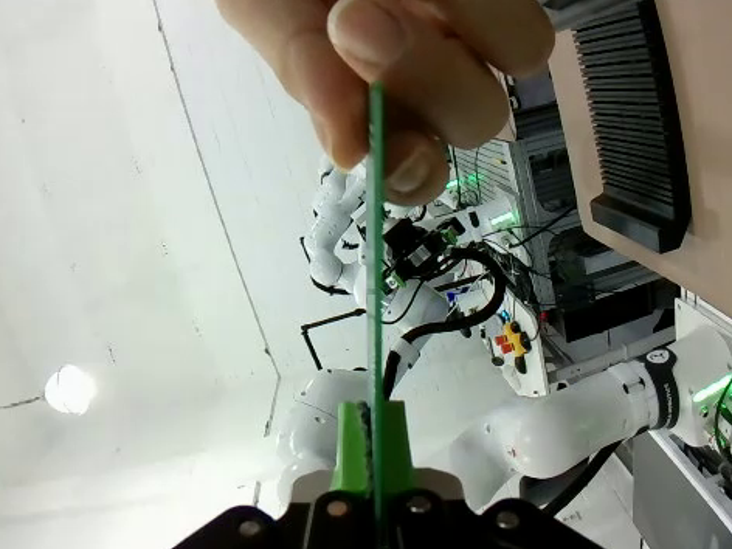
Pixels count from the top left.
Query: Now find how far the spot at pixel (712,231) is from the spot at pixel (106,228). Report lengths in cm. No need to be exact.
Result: around 528 centimeters
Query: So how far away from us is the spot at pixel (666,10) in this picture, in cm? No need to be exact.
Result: around 46 centimeters
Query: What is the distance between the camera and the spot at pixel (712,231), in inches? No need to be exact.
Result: around 20 inches
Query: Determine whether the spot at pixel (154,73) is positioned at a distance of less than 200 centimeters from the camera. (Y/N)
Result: N
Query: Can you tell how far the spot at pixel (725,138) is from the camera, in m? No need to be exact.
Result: around 0.44 meters
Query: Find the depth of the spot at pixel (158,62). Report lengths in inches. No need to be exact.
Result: around 178 inches
